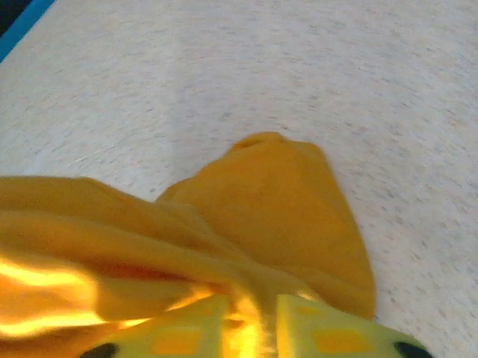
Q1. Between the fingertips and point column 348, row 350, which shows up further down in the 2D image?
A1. Point column 348, row 350.

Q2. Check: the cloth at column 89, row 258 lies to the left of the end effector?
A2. Yes.

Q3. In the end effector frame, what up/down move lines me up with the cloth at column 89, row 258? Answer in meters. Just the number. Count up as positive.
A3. 0.021

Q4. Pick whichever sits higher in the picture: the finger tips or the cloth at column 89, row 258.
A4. The cloth at column 89, row 258.

